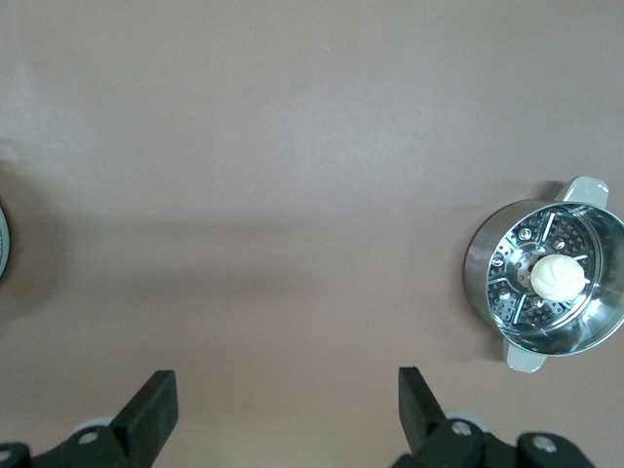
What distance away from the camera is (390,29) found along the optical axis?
563 millimetres

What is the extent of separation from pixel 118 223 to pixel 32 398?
34.7 cm

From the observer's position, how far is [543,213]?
61.4cm

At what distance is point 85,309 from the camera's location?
620 mm

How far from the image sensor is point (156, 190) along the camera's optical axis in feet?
1.942

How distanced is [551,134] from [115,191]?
2.283 feet

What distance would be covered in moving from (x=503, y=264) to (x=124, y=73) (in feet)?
2.220

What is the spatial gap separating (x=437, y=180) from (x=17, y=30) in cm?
66.8

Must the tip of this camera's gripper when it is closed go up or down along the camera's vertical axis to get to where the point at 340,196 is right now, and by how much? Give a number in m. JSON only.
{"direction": "up", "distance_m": 0.122}

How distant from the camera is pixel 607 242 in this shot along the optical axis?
23.46 inches

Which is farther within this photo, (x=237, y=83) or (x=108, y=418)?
(x=108, y=418)

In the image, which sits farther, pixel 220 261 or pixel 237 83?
pixel 220 261

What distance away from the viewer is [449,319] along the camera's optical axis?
0.641 m

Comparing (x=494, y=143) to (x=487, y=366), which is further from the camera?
(x=487, y=366)

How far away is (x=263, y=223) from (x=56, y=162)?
0.335m

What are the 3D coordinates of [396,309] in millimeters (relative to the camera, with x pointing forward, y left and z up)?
(635, -138, -125)

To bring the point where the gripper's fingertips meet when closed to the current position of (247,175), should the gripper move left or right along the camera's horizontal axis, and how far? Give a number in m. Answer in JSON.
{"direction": "left", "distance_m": 0.095}

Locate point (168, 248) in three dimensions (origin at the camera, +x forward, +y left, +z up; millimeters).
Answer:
(607, 236, -20)

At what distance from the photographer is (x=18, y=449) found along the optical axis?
97 mm

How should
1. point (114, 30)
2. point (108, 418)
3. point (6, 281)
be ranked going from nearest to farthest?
point (114, 30) → point (6, 281) → point (108, 418)

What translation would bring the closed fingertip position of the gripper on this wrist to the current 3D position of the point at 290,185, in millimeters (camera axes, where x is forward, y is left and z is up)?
(433, 28, 138)

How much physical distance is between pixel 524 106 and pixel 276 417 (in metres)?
0.660

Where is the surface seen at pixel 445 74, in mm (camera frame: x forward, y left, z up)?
(575, -201, 247)

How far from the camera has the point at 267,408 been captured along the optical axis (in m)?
0.658

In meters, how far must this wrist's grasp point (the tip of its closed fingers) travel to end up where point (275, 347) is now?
0.497

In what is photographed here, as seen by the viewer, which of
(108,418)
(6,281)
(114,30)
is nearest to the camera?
(114,30)

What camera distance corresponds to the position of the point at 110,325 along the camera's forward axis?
2.052 feet
